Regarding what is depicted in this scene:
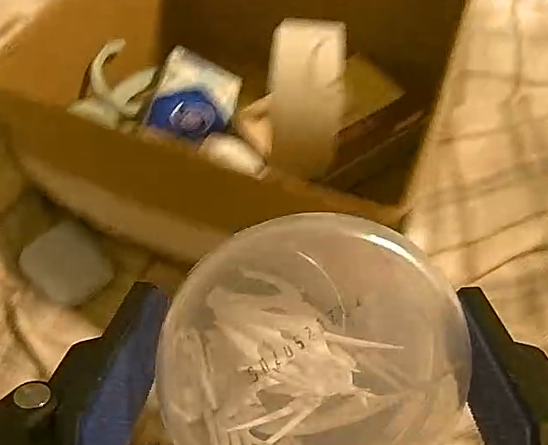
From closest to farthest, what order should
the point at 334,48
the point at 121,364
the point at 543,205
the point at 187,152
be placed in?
the point at 121,364 → the point at 187,152 → the point at 334,48 → the point at 543,205

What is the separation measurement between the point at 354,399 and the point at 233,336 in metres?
0.025

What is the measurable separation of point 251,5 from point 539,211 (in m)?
0.236

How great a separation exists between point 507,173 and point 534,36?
14.8cm

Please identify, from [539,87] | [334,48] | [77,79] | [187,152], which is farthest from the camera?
[539,87]

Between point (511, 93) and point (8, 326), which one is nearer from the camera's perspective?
point (8, 326)

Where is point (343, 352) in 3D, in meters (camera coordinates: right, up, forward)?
(0.012, -0.023, 0.092)

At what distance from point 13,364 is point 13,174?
0.407 ft

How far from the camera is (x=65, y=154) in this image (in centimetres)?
23.4

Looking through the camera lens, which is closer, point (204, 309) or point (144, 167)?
point (204, 309)

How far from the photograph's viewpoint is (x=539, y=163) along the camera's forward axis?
11.51 inches

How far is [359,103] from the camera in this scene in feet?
1.043

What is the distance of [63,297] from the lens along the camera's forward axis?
0.897 ft

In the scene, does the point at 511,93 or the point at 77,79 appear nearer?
the point at 77,79

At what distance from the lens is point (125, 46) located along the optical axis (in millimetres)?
324

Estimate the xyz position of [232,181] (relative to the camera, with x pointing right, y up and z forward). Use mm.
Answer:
(-16, 15, 198)

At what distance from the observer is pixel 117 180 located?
229 millimetres

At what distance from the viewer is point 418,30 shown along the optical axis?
307 mm

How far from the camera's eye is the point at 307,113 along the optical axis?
226 millimetres

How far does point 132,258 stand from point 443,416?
0.234m

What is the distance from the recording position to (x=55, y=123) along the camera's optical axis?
8.64 inches

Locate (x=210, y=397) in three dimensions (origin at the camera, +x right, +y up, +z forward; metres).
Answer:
(-0.012, -0.032, 0.093)

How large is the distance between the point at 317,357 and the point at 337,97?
0.511 feet
